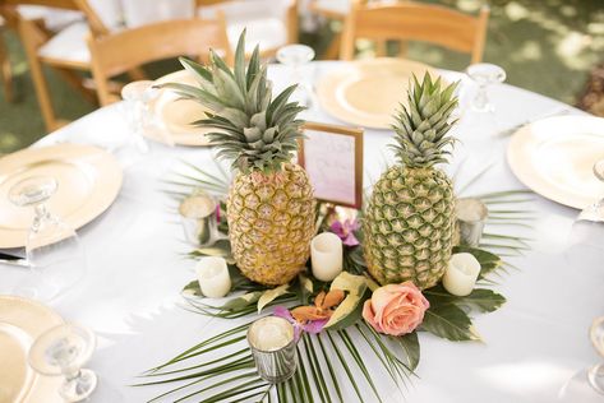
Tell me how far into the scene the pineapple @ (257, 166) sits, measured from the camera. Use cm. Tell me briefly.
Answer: Estimated at 97.2 centimetres.
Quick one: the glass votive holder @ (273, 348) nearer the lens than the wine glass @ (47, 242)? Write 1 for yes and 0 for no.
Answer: 1
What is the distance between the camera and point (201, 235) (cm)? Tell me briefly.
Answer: Around 113.0 centimetres.
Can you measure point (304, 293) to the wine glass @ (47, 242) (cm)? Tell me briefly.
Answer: Estimated: 34.6 centimetres.
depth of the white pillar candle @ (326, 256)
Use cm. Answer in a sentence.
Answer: It's about 105.2 centimetres away.
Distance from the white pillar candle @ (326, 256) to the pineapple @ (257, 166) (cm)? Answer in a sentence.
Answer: I get 15.8 centimetres.
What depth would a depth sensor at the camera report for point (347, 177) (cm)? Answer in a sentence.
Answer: I'd estimate 112.3 centimetres.
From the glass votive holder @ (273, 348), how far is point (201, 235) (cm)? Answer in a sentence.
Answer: The distance is about 24.3 centimetres.
